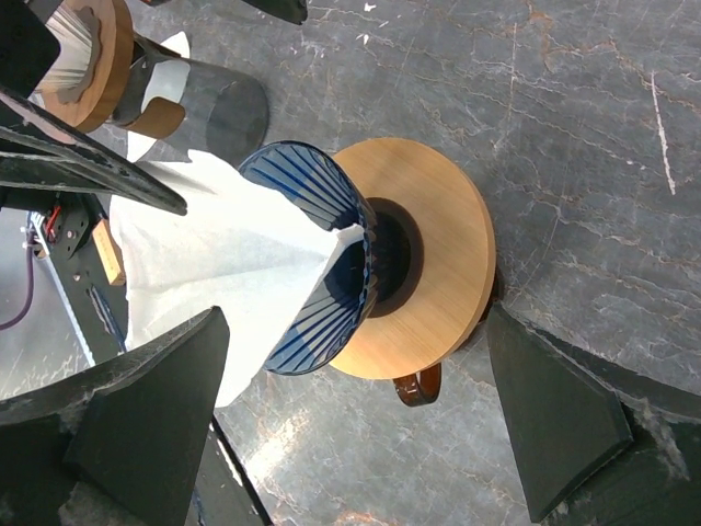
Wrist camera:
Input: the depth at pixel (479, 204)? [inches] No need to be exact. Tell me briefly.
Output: The depth of pixel (479, 204) is 8 inches.
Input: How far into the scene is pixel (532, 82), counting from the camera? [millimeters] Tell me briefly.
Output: The camera is separated from pixel (532, 82) by 290 millimeters.
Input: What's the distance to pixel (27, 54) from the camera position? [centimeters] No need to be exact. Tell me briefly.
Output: From where the picture was taken, pixel (27, 54) is about 18 centimeters away.
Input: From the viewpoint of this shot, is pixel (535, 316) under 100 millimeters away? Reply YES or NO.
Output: NO
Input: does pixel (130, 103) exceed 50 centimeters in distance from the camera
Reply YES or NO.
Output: NO
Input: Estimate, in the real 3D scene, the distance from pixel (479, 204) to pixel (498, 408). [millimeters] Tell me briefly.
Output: In the real scene, pixel (479, 204) and pixel (498, 408) are separated by 145 millimeters, point to point.
